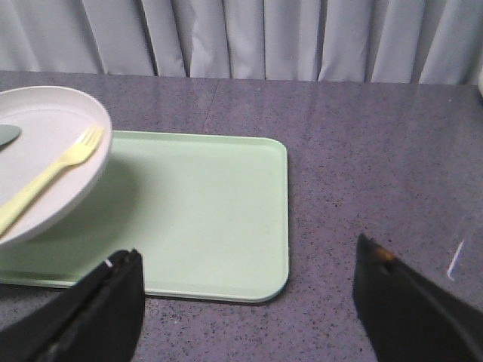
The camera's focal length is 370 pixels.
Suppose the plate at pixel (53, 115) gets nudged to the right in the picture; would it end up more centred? yes
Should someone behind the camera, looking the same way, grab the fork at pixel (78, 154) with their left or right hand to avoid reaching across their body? left
